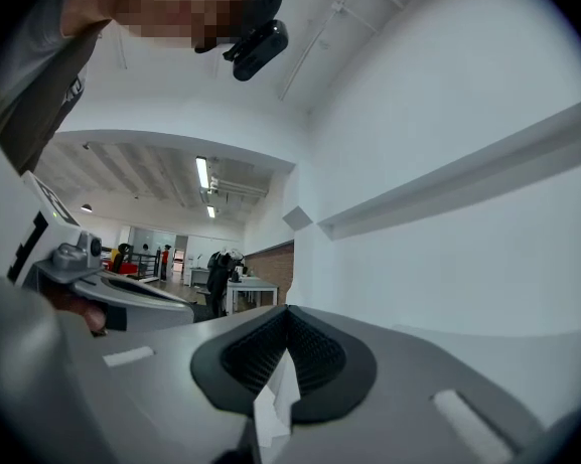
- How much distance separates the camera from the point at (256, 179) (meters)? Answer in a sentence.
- The distance from the camera to the point at (256, 179) is 3.605 meters.
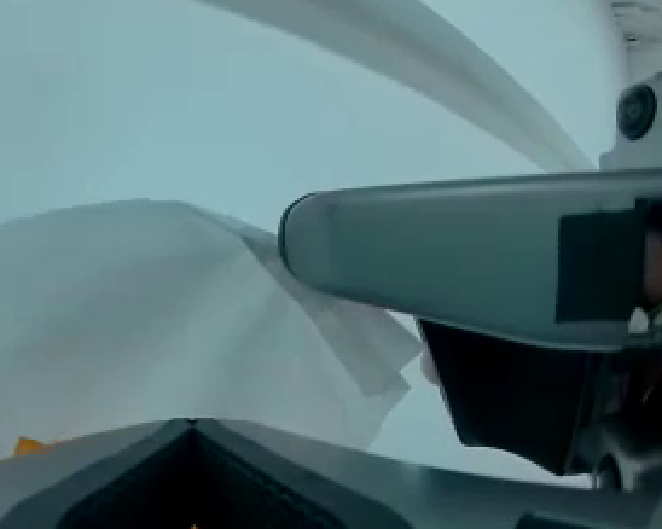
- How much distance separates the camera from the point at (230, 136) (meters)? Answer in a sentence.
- The distance from the camera to the point at (230, 136) is 0.753 meters.
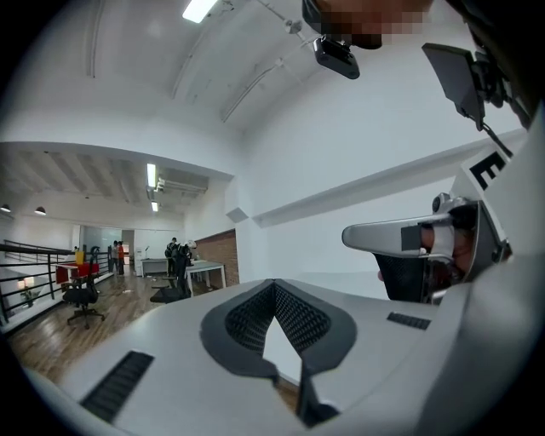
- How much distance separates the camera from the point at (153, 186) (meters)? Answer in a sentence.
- The distance from the camera to the point at (153, 186) is 2.736 meters.
